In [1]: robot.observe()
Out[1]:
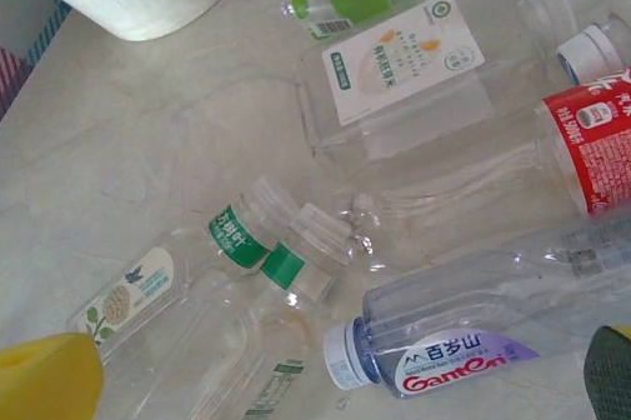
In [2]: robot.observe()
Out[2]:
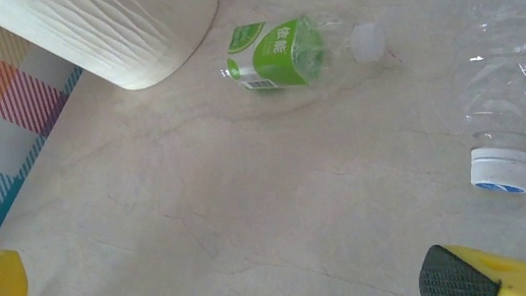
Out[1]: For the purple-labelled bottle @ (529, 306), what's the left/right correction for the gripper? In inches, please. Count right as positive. 3.2
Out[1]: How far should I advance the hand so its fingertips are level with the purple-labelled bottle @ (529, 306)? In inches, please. 3.7
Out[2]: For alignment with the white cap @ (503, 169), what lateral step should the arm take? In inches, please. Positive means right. 6.6
